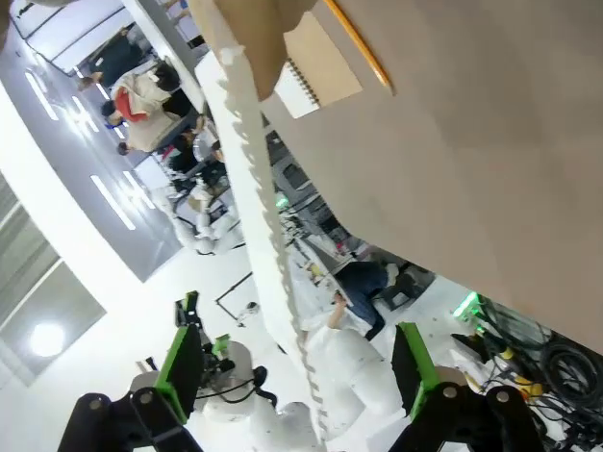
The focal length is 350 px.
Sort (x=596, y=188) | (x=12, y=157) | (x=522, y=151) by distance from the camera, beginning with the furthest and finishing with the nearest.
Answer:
(x=12, y=157), (x=522, y=151), (x=596, y=188)

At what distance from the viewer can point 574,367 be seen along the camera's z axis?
20.45 inches

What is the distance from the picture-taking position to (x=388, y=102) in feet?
1.186

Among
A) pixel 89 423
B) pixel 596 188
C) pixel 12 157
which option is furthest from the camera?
pixel 12 157

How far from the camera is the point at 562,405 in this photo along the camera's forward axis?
60.3cm

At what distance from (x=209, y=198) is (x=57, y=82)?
11.259 feet

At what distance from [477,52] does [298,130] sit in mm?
508

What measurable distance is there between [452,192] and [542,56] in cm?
22.1

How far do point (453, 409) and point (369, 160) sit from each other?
1.493 ft

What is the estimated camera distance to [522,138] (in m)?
0.226

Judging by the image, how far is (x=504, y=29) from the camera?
173mm

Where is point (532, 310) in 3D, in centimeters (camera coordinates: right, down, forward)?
(28.4, 10.2, 35.7)

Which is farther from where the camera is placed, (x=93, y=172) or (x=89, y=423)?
(x=93, y=172)

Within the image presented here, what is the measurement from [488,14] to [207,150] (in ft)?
7.830

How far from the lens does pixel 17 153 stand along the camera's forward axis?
3.241 m

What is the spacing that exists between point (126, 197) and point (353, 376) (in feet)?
16.875

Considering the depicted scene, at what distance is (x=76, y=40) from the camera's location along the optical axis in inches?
151.66

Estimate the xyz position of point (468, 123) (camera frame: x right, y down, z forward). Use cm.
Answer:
(14.5, -8.9, 27.1)

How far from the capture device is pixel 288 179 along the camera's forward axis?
7.980 feet

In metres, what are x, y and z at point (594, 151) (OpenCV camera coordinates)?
(0.192, -0.050, 0.168)

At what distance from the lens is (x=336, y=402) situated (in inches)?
32.64

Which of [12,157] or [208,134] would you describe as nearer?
[208,134]

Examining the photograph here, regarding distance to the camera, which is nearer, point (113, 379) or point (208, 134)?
point (208, 134)
